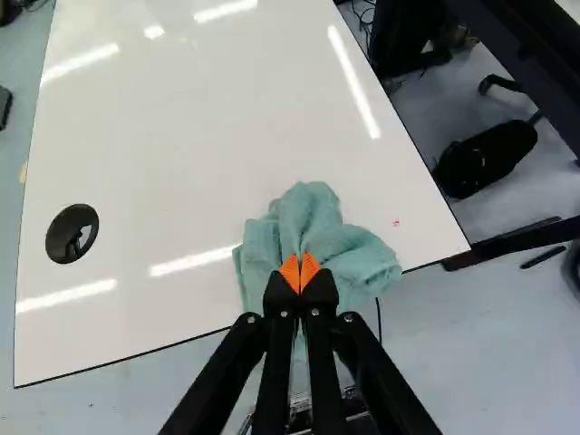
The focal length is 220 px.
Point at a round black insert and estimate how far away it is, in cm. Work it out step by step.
Location: (71, 235)
Edge pixels: (57, 262), (86, 205)
Size in the image = √((86 − 57)² + (262 − 205)²) = 64 px
True size ≈ 8.1 cm
Depth = focal length × true size ÷ size in the image = 220 × 8.1 ÷ 64 = 27.8 cm
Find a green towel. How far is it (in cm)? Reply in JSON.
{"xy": [303, 221], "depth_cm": 21.2}
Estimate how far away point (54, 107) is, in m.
0.361
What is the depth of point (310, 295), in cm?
13.8
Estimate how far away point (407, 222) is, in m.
0.260
